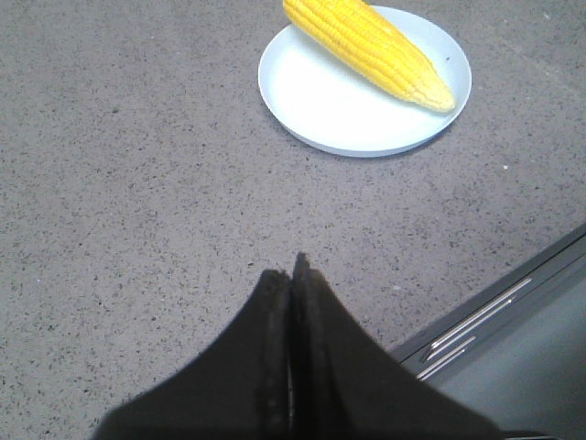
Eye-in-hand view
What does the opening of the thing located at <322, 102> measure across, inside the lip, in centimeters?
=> 17.5
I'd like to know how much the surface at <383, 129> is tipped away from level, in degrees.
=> 1
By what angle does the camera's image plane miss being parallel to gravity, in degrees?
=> 59
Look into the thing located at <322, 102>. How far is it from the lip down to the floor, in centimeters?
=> 1.6
